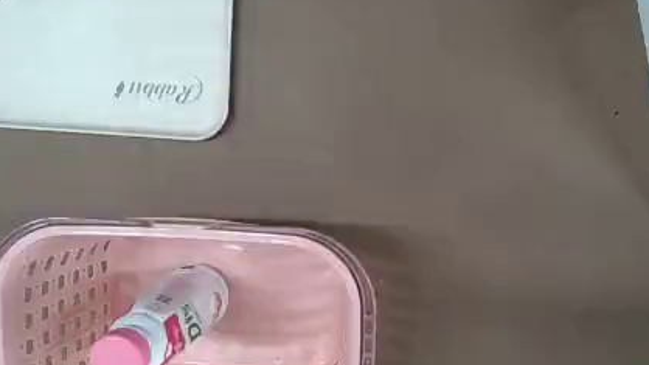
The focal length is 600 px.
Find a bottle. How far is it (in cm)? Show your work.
Position in the image: (157, 325)
Opposite edges: (138, 300), (181, 351)
Apparent span = sqrt((181 - 138)**2 + (351 - 300)**2) = 67 px
True span ~ 5.3 cm
Depth = focal length * true span / apparent span = 600 * 5.3 / 67 = 47.5 cm
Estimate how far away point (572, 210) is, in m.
0.61
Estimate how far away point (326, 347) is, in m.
0.63
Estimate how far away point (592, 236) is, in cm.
61.5
